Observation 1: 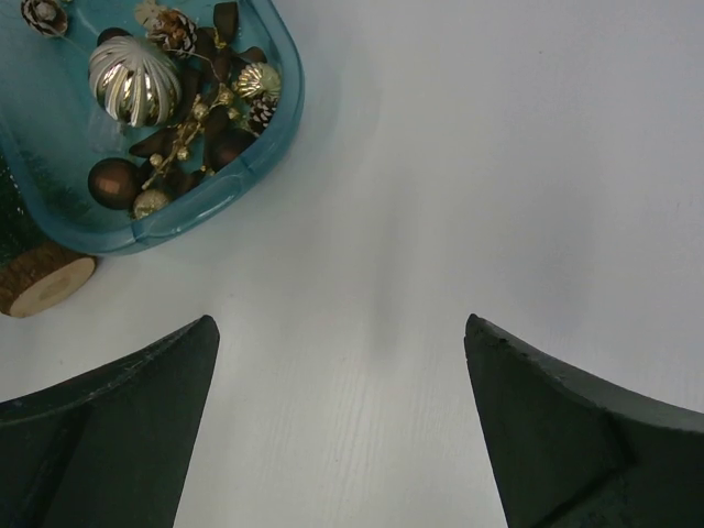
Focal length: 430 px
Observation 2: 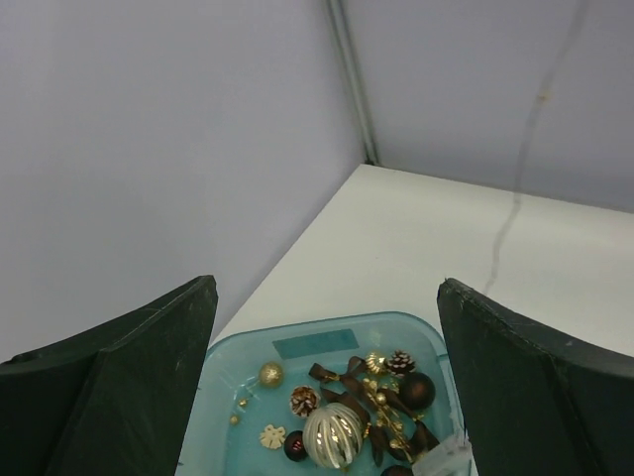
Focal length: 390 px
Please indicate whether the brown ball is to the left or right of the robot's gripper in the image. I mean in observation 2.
right
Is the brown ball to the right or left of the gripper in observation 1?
left
